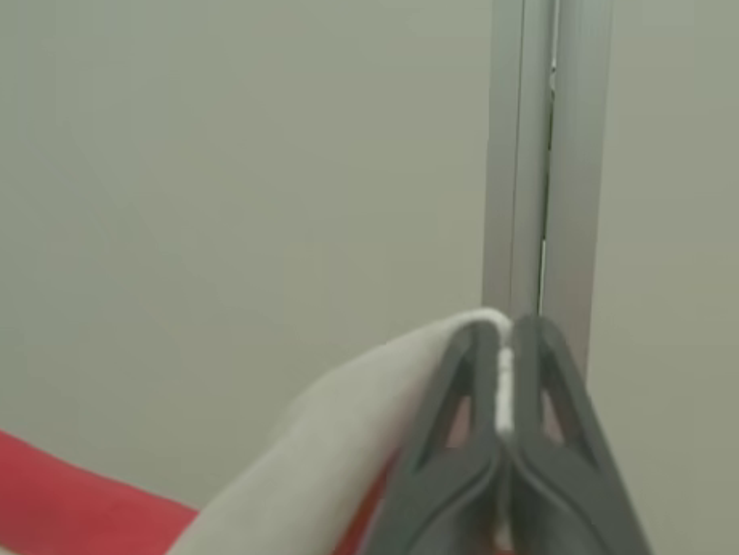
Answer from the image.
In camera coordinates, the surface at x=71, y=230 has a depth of 65.6 centimeters.
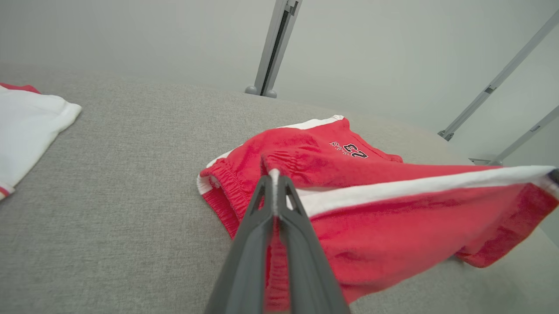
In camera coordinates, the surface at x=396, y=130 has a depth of 50.9 centimeters.
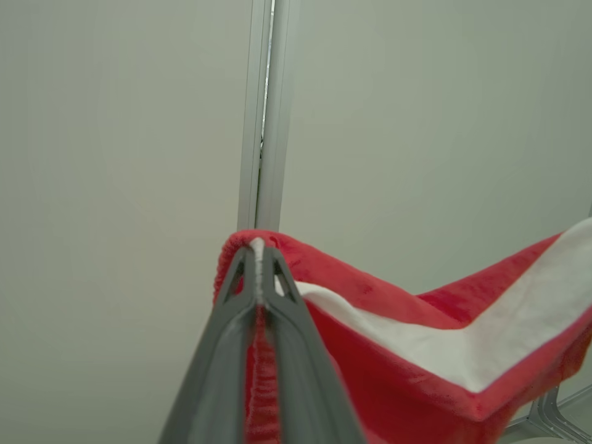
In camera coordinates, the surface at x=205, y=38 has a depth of 41.2 centimeters.
